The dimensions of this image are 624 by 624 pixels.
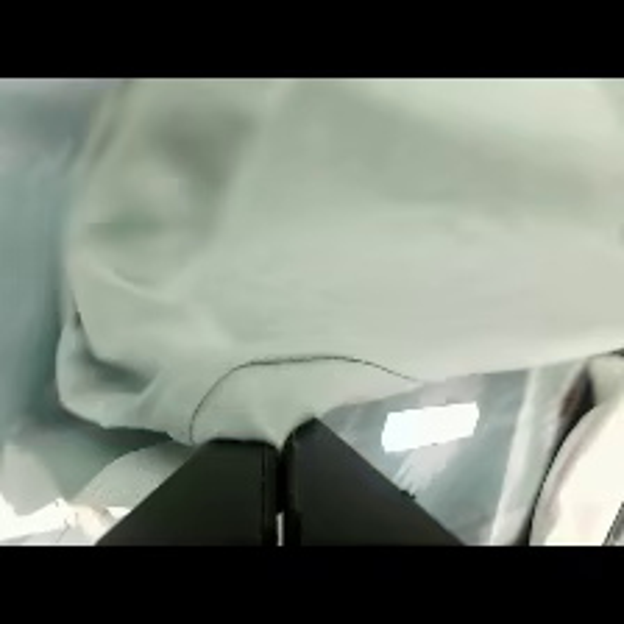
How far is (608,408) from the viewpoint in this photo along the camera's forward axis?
0.78 meters

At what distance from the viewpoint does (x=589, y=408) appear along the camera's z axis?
0.79 m

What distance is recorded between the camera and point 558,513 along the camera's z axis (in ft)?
2.63

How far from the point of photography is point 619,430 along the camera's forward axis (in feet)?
2.62

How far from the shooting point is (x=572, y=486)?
793mm

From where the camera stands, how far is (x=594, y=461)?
79.8 cm

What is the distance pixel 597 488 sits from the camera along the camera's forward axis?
82.7cm

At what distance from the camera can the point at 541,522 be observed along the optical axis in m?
0.81

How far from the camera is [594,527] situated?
33.64 inches
